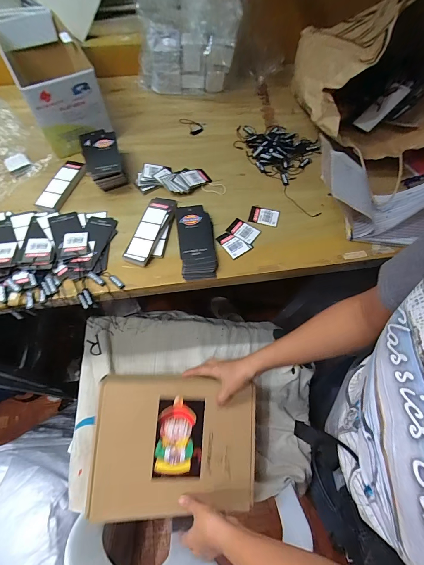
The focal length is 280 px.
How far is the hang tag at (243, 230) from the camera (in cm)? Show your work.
Edge pixels: (230, 224), (256, 239)
Actual size ≈ 5.0 cm
Apparent size = sqrt((256 - 230)^2 + (239 - 224)^2) = 30 px
Distance from the camera = focal length * actual size / apparent size = 280 * 5.0 / 30 = 46.7 cm
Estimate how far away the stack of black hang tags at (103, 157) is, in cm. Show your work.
Edge pixels: (94, 131), (112, 189)
Actual size ≈ 11.4 cm
Apparent size = sqrt((112 - 94)^2 + (189 - 131)^2) = 61 px
Distance from the camera = focal length * actual size / apparent size = 280 * 11.4 / 61 = 52.3 cm
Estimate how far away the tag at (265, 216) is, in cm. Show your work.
Edge pixels: (249, 213), (279, 219)
Actual size ≈ 5.2 cm
Apparent size = sqrt((279 - 249)^2 + (219 - 213)^2) = 31 px
Distance from the camera = focal length * actual size / apparent size = 280 * 5.2 / 31 = 47.0 cm
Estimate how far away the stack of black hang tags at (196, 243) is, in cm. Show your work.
Edge pixels: (192, 206), (201, 279)
Actual size ≈ 12.1 cm
Apparent size = sqrt((201 - 192)^2 + (279 - 206)^2) = 74 px
Distance from the camera = focal length * actual size / apparent size = 280 * 12.1 / 74 = 45.8 cm
